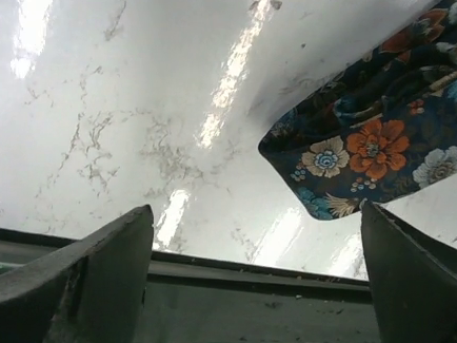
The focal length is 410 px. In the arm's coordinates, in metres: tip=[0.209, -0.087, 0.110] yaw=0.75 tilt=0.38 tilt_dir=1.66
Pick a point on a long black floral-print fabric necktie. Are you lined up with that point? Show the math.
Long black floral-print fabric necktie: at (400, 120)
Where the gripper would land: (215, 101)
Error right in the image ≈ 0.081 m
Error up in the image ≈ 0.006 m (measured in the arm's xy plane; from this camera angle, the point appears below the landing spot)
Image right, in the arm's axes = (cos(yaw), sin(yaw)) = (cos(0.75), sin(0.75)) = (0.732, 0.682)
Image up, in the arm's axes = (-sin(yaw), cos(yaw)) = (-0.682, 0.732)
Move = error right × image right + error up × image up = 0.081 × (0.732, 0.682) + 0.006 × (-0.682, 0.732) = (0.055, 0.060) m
Goal = tip + move = (0.209, -0.087) + (0.055, 0.060) = (0.264, -0.027) m
Length of the move = √(0.055² + 0.060²) = 0.081 m
Lined up (within 0.02 m)? 0.081 ≥ 0.02, so no
